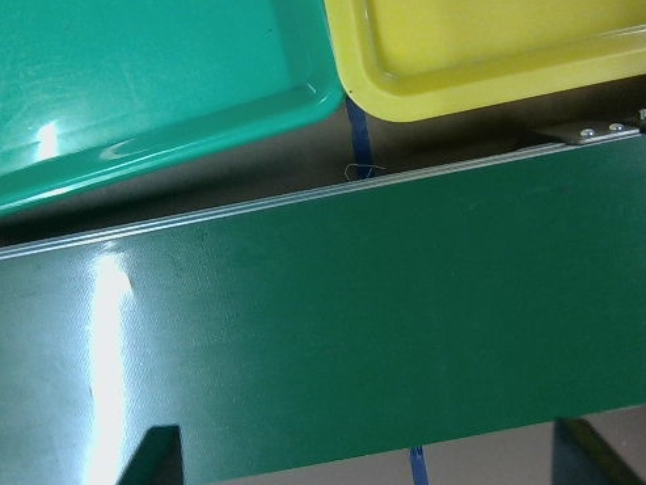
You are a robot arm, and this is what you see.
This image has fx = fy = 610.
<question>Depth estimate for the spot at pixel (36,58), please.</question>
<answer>It's 34.3 cm away.</answer>
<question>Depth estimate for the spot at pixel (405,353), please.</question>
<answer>It's 32.7 cm away.</answer>
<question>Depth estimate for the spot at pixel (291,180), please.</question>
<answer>It's 36.9 cm away.</answer>
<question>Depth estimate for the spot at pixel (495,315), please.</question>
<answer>It's 32.2 cm away.</answer>
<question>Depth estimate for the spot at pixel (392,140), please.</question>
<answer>It's 36.4 cm away.</answer>
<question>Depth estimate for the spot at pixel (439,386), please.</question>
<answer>It's 33.3 cm away.</answer>
